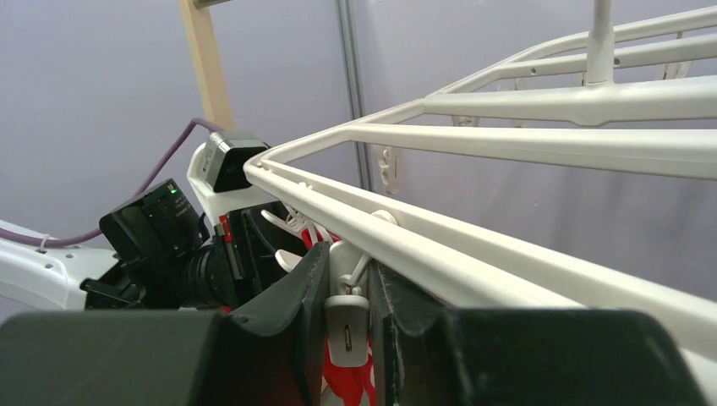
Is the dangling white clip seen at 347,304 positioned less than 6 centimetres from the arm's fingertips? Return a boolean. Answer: True
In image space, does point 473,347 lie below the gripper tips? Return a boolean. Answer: True
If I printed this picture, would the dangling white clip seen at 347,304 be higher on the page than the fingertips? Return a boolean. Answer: False
